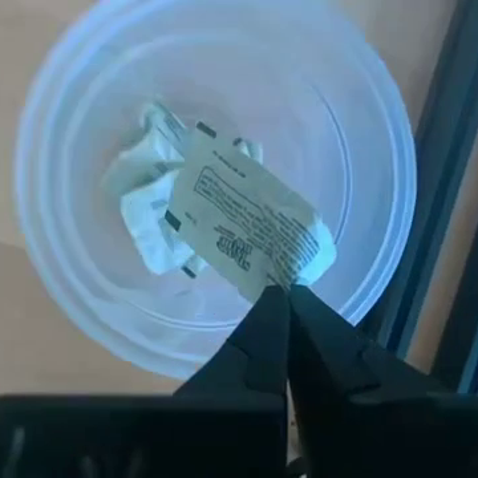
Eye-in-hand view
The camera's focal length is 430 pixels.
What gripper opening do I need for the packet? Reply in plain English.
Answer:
The real-world width of the packet is close to 1.2 in.
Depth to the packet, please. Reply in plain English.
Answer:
The estimated depth of the packet from the camera is 4.6 in.
